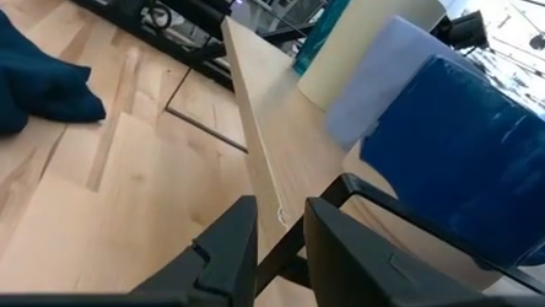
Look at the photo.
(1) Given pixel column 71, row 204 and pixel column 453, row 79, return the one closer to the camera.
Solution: Pixel column 453, row 79.
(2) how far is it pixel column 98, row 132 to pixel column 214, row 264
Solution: 0.345 metres.
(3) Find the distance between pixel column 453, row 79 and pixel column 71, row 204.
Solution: 0.279 metres.
